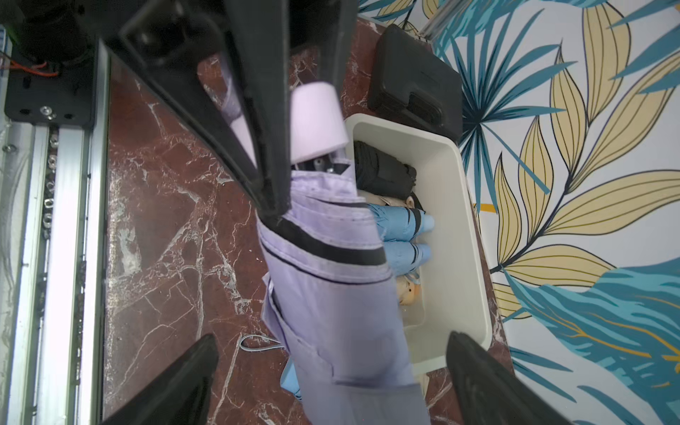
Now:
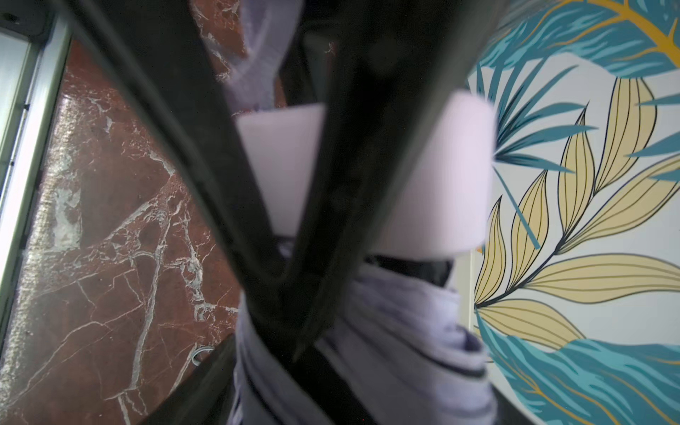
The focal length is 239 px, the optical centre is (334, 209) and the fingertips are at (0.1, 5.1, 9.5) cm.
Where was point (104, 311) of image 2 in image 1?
[167, 316]
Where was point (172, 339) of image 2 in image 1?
[221, 332]
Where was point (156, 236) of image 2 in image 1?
[194, 251]
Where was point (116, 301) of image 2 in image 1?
[174, 307]
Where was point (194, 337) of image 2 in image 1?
[239, 327]
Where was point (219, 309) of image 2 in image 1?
[254, 302]
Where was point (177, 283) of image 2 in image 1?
[217, 286]
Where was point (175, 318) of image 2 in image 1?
[221, 314]
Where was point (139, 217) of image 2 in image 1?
[179, 240]
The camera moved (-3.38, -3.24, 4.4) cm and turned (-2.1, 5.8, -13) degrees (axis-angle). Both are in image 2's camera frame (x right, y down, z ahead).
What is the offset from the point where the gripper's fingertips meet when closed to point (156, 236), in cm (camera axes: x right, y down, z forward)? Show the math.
In image 1: (194, 251)
Lens distortion: small
Corrected for the turn = (194, 251) rotated by (2.1, -5.8, 13) degrees = (155, 207)
Shift in y = 207 − 236 = -29 px
Pixels from centre = 207 − 209 = -2 px
Depth = (focal length × move down − pixels from centre × move ahead) / shift = (239 × (-3.24) − (-2) × 4.4) / (-29) = (-774.36 − (-8.8)) / (-29) = -765.56 / (-29) = 26.4 cm
Right of the camera ≈ -19.6 cm
Down from the camera ≈ 2.8 cm
From the fingertips = (right, down, depth) − fingertips = (-19.6, 2.8, 26.4) − (0.1, 5.1, 9.5) = (-19.7, -2.3, 16.9) cm
Between the fingers? no
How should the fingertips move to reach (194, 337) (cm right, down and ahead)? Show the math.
In image 1: (239, 327)
Lens distortion: small
Corrected for the turn = (239, 327) rotated by (2.1, -5.8, 13) degrees = (187, 294)
Shift in y = 294 − 337 = -43 px
Pixels from centre = 294 − 209 = 85 px
Depth = (focal length × move down − pixels from centre × move ahead) / shift = (239 × (-3.24) − 85 × 4.4) / (-43) = (-774.36 − 374) / (-43) = -1148.36 / (-43) = 26.7 cm
Right of the camera ≈ -15.6 cm
Down from the camera ≈ 13.4 cm
From the fingertips = (right, down, depth) − fingertips = (-15.6, 13.4, 26.7) − (0.1, 5.1, 9.5) = (-15.7, 8.3, 17.2) cm
Between the fingers? no
